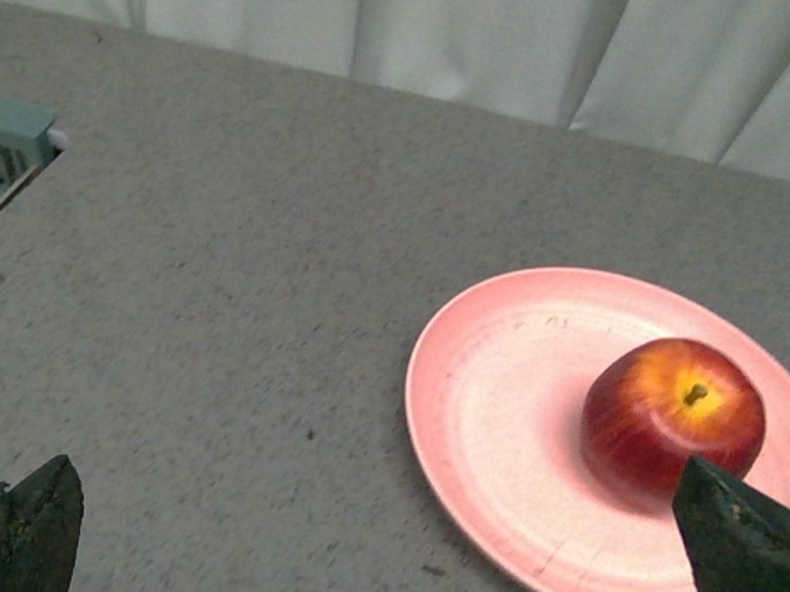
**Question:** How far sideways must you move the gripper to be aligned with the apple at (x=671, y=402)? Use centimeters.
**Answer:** Right: 15.7 centimeters

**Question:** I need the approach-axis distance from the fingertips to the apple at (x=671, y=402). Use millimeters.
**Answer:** 186 millimeters

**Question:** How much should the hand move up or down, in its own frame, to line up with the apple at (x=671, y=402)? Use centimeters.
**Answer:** Down: 11.3 centimeters

